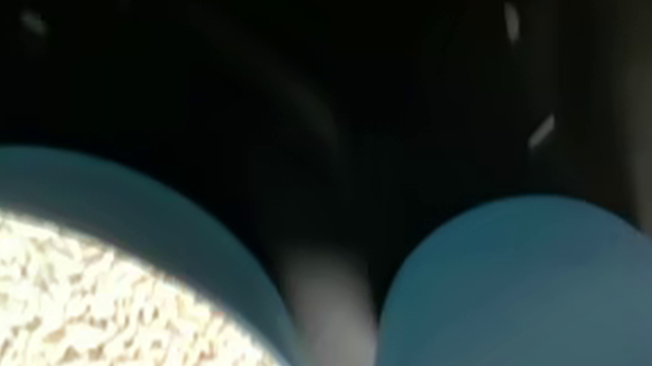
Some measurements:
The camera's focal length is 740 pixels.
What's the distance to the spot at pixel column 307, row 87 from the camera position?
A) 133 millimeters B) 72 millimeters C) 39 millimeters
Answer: A) 133 millimeters
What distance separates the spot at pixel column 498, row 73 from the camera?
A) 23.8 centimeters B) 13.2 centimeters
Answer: B) 13.2 centimeters
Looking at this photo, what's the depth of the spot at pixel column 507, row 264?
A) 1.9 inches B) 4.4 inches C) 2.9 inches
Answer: B) 4.4 inches
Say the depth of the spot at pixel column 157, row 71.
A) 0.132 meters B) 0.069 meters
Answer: A) 0.132 meters
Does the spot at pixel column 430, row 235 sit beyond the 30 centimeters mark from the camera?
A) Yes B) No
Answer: B) No
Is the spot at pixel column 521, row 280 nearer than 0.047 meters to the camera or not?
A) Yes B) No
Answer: B) No
